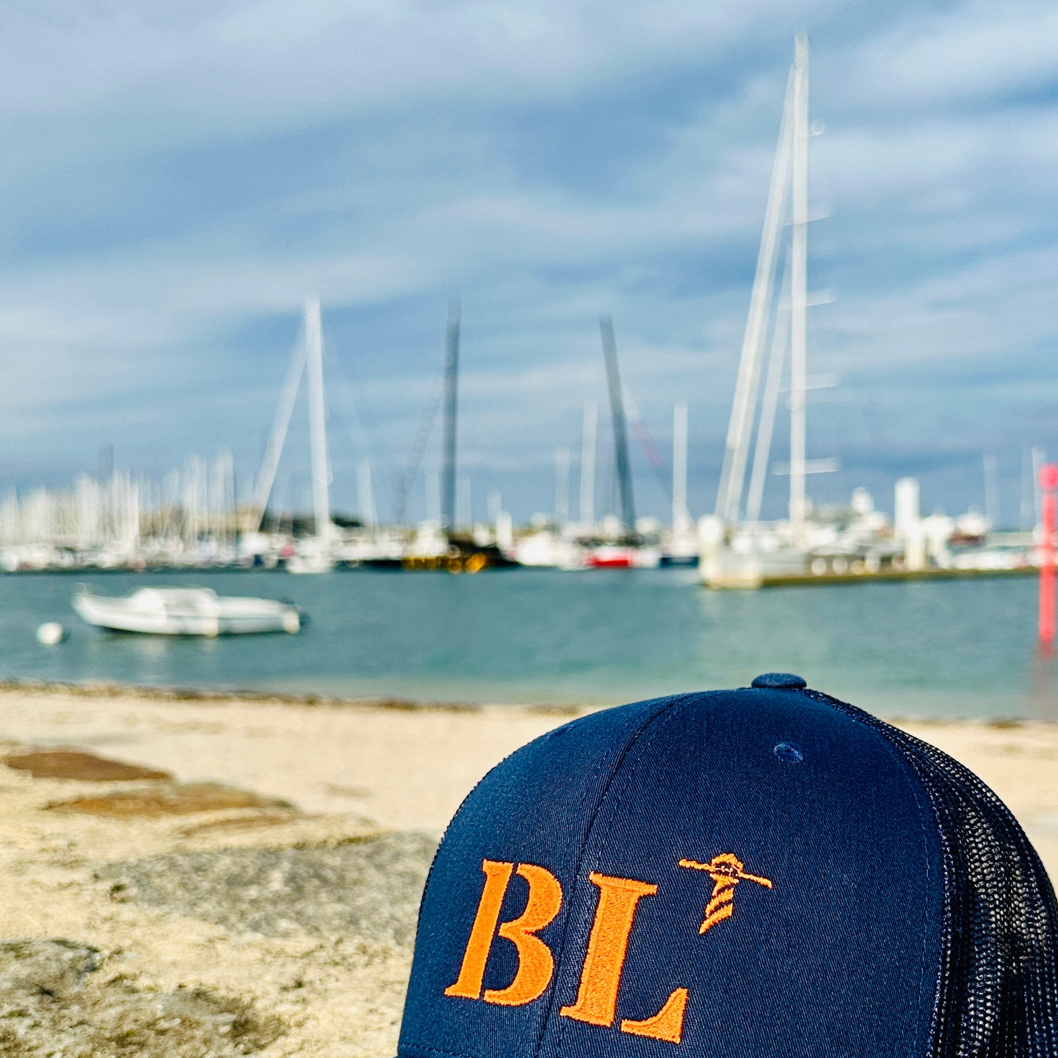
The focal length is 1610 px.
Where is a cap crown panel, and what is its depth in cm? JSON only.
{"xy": [701, 922], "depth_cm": 40.4}
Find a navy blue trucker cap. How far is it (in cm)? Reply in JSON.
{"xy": [697, 1037], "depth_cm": 39.3}
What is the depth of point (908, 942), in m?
0.395
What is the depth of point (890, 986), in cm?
39.0
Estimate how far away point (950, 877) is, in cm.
40.8
